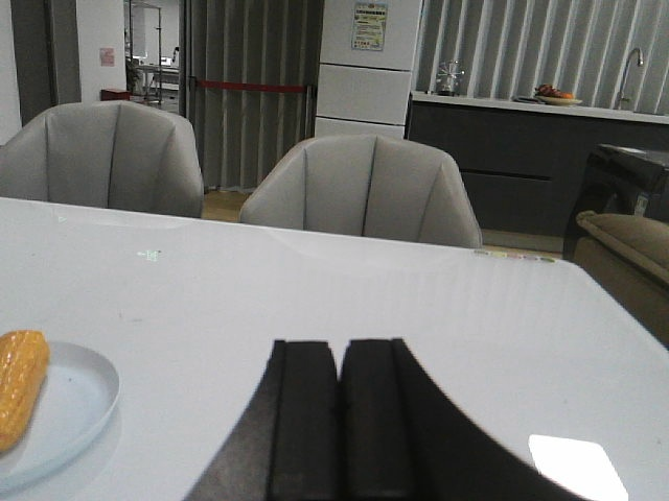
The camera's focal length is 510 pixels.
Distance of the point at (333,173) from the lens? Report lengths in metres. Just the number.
1.096
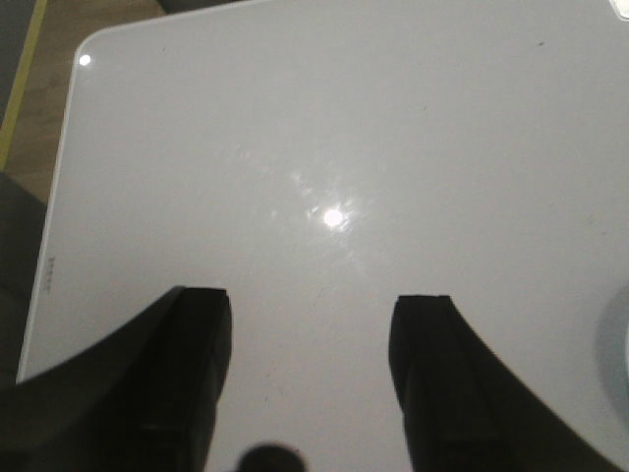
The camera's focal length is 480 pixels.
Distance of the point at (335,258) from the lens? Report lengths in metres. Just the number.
0.499
